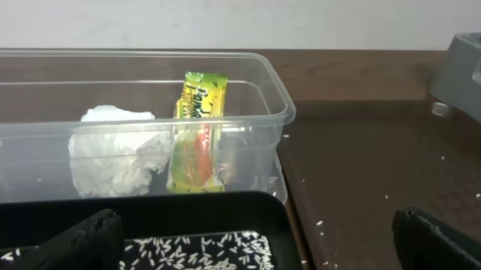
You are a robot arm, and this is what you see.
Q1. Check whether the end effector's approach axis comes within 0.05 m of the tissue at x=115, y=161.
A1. no

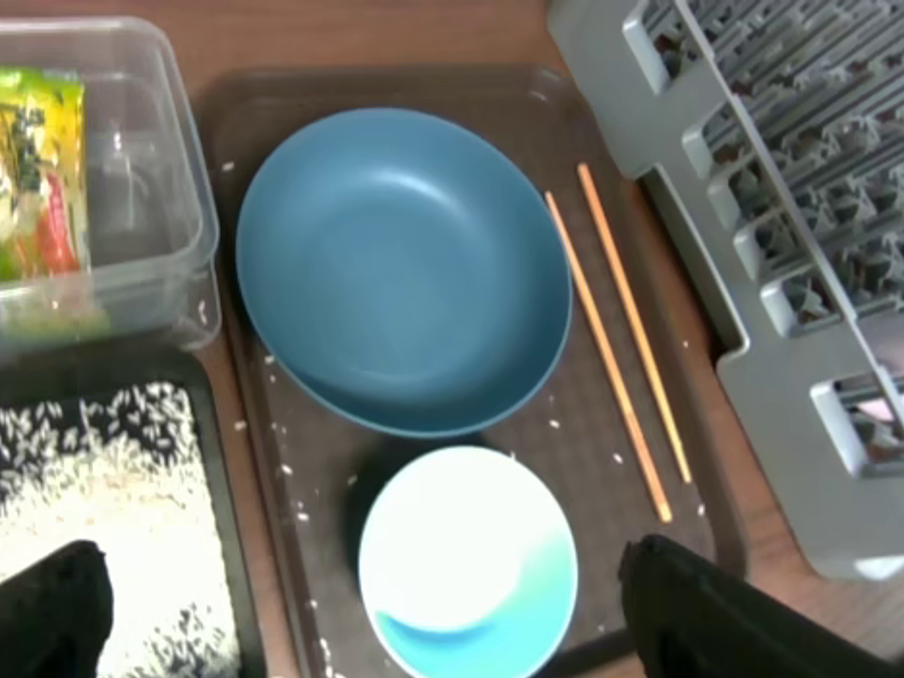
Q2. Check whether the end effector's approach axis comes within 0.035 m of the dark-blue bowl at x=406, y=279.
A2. no

